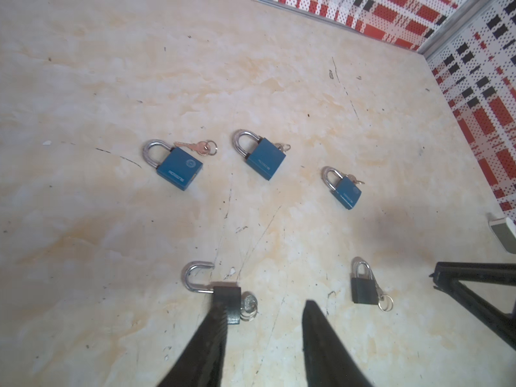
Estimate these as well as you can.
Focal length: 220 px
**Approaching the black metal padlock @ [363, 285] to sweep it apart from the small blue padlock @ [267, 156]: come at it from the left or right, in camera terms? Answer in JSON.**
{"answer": "left"}

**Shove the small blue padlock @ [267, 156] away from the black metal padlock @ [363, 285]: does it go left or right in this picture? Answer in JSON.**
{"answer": "left"}

